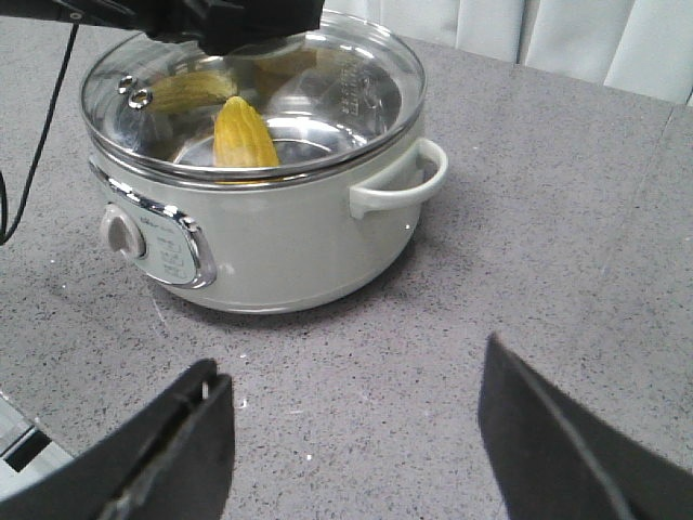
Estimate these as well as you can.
Which has the larger distance to the camera, the surface at <616, 362> or the surface at <165, 155>? Answer: surface at <165, 155>
So how far is the surface at <371, 333> from the surface at <616, 362>, in cm? Answer: 17.0
How far is it from the surface at <97, 158> over to the surface at <93, 262>, in cm? Answer: 13.9
Compare the depth of the surface at <168, 181> and the surface at <371, 333>; which is closer to the camera? Answer: surface at <168, 181>
How far does the camera sit from the surface at <97, 158>, in cm? Answer: 34.4
